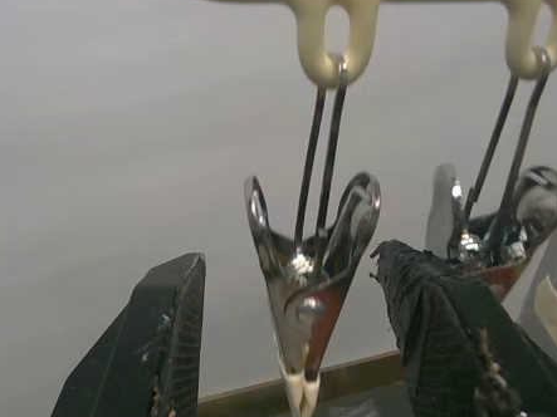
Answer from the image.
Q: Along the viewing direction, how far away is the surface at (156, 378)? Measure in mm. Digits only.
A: 64
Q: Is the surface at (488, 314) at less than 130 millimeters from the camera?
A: yes
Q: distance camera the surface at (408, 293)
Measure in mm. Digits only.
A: 88
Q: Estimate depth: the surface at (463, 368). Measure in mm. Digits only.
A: 69
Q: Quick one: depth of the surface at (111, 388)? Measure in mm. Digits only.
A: 62
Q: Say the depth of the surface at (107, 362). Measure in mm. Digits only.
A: 66
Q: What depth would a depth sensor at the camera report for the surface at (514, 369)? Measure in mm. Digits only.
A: 64
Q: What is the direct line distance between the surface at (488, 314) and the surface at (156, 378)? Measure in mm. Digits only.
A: 49
